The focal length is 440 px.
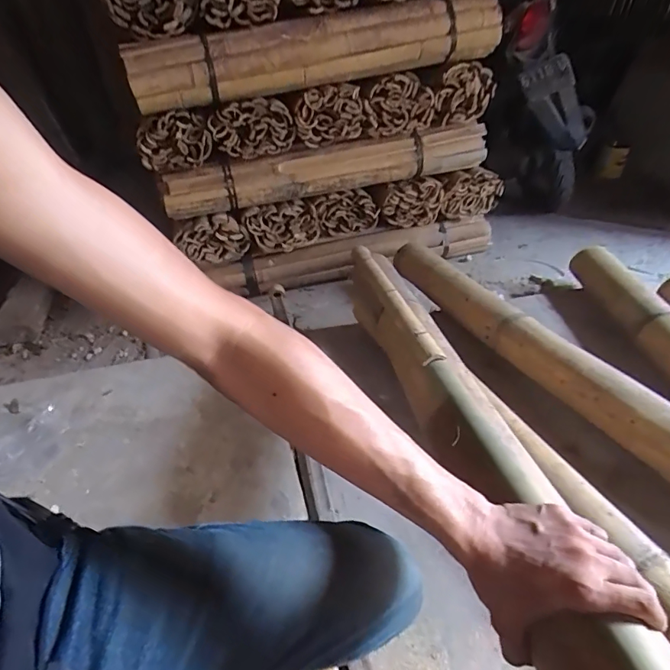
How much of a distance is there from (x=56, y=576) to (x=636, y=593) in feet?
1.534

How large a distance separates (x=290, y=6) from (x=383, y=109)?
13.85 inches

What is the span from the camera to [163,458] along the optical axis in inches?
34.54

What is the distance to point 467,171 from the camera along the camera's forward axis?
4.690 ft

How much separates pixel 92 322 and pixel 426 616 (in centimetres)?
129.1

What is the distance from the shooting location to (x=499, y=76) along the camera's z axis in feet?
5.242

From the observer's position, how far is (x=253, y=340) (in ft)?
1.130

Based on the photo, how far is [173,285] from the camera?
1.018ft

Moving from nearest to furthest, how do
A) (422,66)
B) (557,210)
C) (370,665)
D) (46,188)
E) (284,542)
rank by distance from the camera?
(46,188), (284,542), (370,665), (422,66), (557,210)

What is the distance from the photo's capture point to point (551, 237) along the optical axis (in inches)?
61.69

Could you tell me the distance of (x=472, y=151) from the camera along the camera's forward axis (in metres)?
1.401

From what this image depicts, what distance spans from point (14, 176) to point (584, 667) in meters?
0.498

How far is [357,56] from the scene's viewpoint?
1183 millimetres

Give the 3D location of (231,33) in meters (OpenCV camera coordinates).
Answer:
(-0.268, -0.777, 1.151)

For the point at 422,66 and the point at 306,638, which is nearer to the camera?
the point at 306,638

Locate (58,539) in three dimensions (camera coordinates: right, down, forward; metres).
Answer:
(-0.263, 0.195, 0.416)

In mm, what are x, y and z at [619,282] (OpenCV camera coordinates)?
(734, -135, 1162)

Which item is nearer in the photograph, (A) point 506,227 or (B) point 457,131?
(B) point 457,131

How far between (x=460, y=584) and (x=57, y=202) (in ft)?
2.259

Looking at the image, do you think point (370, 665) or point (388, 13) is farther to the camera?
point (388, 13)

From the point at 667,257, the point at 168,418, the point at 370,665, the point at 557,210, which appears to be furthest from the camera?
the point at 557,210

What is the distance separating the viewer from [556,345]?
92.0 centimetres

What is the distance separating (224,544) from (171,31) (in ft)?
3.990
